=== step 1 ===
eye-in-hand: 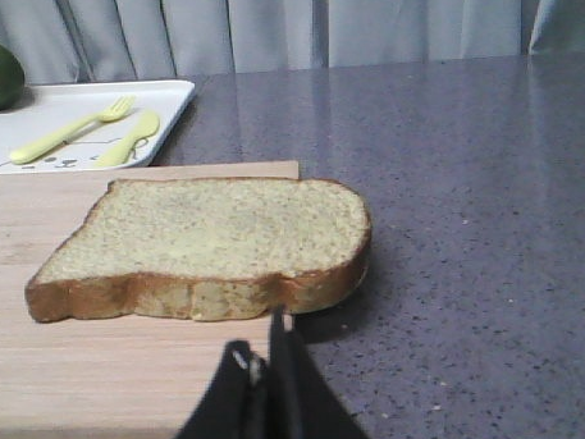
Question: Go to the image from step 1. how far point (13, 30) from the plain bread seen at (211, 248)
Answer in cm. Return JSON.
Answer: {"estimate_cm": 60.6}

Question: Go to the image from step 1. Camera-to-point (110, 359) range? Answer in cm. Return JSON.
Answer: {"estimate_cm": 23.6}

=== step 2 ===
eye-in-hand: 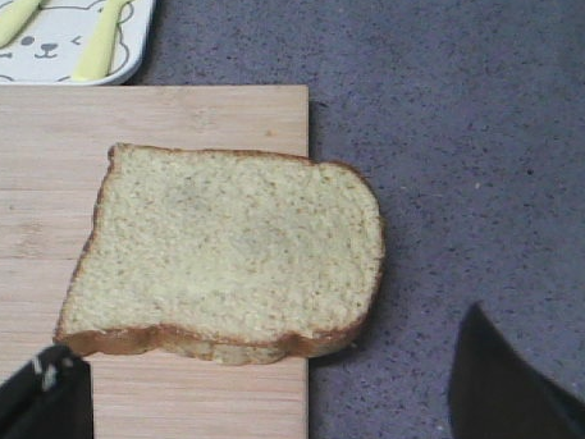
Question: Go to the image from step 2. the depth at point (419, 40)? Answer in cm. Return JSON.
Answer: {"estimate_cm": 43.3}

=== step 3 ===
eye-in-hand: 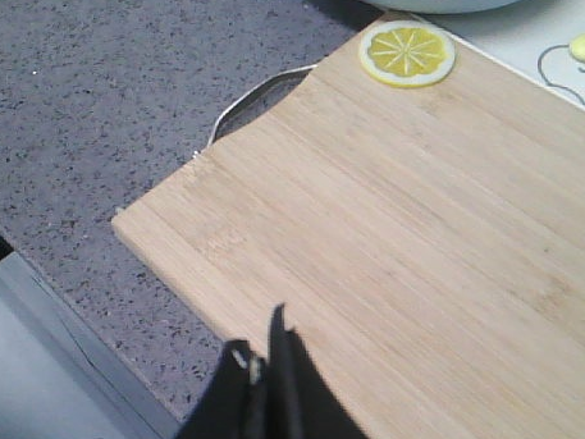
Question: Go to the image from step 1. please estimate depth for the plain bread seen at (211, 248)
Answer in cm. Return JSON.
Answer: {"estimate_cm": 27.3}

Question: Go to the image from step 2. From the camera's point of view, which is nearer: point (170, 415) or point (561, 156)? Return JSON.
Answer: {"estimate": "point (170, 415)"}

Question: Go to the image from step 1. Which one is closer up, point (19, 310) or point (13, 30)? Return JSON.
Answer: {"estimate": "point (19, 310)"}

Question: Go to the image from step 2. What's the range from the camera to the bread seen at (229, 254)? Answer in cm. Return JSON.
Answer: {"estimate_cm": 28.8}

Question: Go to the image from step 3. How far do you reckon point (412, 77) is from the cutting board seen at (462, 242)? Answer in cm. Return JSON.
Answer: {"estimate_cm": 11.4}

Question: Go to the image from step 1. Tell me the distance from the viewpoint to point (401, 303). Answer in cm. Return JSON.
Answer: {"estimate_cm": 29.1}

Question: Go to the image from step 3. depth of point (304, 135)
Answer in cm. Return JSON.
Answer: {"estimate_cm": 36.0}

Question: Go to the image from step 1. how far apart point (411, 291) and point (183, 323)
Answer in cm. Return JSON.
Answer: {"estimate_cm": 11.0}

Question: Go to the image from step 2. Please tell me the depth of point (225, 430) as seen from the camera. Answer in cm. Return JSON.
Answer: {"estimate_cm": 25.7}

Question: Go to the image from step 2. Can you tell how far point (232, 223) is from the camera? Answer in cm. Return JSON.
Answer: {"estimate_cm": 29.9}

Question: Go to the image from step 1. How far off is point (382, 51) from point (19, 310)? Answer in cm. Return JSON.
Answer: {"estimate_cm": 57.3}

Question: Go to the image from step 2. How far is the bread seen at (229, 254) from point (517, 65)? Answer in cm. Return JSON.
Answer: {"estimate_cm": 24.2}

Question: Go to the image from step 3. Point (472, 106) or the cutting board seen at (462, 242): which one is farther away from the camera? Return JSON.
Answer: {"estimate": "point (472, 106)"}

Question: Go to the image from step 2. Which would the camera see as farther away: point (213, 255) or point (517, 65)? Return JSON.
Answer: {"estimate": "point (517, 65)"}

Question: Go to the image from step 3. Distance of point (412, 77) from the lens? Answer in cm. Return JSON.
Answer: {"estimate_cm": 38.2}

